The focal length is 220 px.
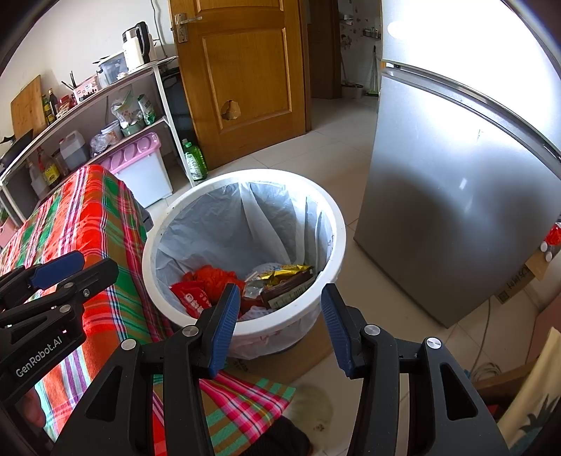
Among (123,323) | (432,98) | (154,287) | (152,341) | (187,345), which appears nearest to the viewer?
(187,345)

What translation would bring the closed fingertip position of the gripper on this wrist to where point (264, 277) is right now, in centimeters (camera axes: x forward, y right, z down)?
(17.1, -2.2, 2.2)

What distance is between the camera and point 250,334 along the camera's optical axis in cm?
16.2

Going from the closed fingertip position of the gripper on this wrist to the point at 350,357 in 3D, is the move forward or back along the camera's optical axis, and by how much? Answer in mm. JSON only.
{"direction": "back", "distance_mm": 63}

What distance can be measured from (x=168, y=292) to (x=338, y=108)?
7.977 feet

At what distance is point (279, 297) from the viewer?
0.278 m

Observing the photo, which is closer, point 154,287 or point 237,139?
point 154,287

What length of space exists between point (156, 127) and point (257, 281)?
4.303ft

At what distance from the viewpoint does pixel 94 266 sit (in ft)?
0.337

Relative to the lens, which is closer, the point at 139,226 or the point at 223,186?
the point at 223,186

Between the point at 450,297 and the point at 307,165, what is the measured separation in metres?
1.014

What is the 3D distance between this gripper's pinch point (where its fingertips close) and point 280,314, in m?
0.050

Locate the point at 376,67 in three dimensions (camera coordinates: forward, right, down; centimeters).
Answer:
(238.1, 154.8, -266.2)

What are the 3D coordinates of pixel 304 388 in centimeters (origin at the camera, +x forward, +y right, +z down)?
(47.0, 6.9, 40.9)

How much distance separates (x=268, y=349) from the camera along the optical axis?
0.214m

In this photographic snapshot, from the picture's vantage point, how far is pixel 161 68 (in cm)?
86.7

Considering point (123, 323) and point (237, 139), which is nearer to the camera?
point (123, 323)

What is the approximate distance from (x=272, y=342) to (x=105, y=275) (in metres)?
0.169

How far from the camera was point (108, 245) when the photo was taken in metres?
0.225

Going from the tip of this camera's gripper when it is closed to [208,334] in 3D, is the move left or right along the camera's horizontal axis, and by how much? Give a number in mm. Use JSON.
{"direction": "left", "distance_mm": 29}

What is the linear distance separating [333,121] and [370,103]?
1.067 metres

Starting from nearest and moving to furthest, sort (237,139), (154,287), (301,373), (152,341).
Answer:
(152,341) < (154,287) < (301,373) < (237,139)

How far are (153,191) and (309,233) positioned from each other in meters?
1.056

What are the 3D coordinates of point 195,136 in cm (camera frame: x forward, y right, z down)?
(109.5, -48.9, -57.7)

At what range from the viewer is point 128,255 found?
10.43 inches

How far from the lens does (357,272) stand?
0.714 meters

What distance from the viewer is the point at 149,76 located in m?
0.871
